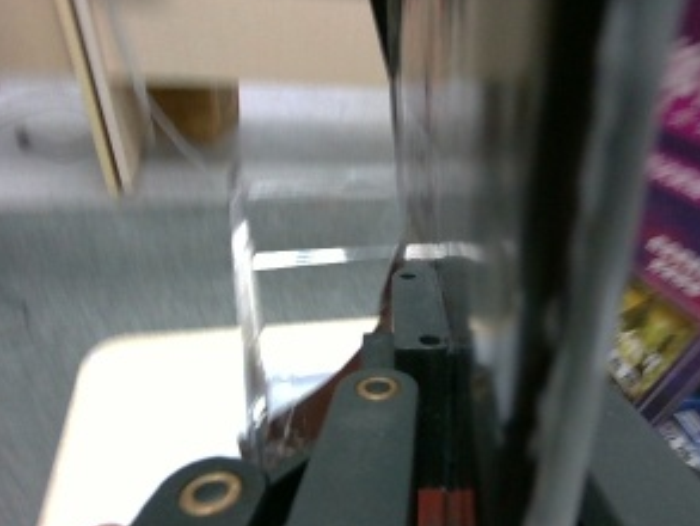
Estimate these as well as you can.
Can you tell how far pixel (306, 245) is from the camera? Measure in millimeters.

1434 mm

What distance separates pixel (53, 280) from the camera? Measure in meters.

1.273 m

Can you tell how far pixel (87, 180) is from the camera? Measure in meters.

1.586 m

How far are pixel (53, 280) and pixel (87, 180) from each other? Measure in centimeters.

42.7 cm

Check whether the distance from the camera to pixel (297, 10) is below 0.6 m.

No

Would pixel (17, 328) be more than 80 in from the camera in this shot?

No

